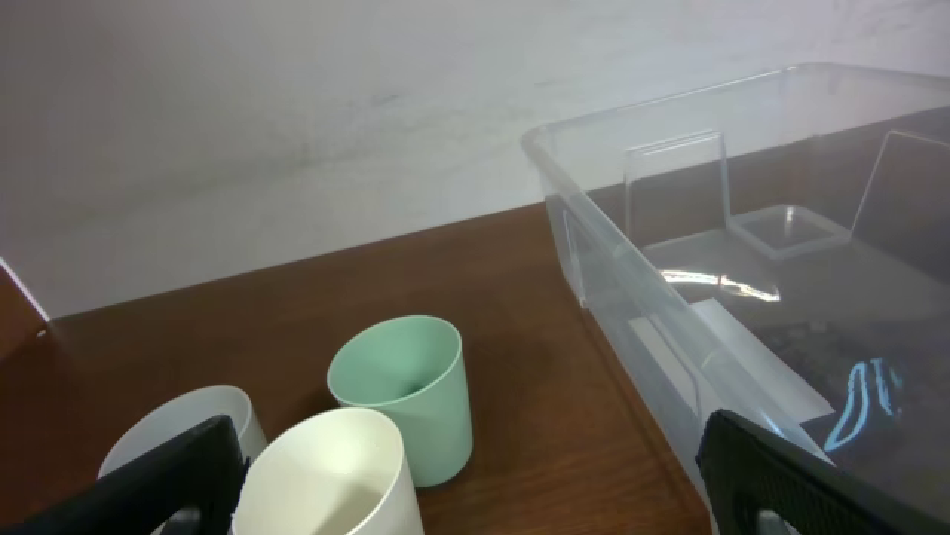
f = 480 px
Find the left/right offset of the grey cup seen at (196,409) relative to the tips of the gripper. Roughly is fine. -> 6 inches left
According to the camera on the gripper, do we move up or down to point at the cream cup seen at (319,476)? -> down
i need the depth for the grey cup seen at (196,409)
Roughly is fine. -> approximately 11 inches
Does the end effector need a leftward or rightward shift to align with the cream cup seen at (319,476)? -> left
If we only count the gripper's forward direction, how far is the cream cup seen at (319,476) from the fingertips? Roughly is fine. -> approximately 4 inches
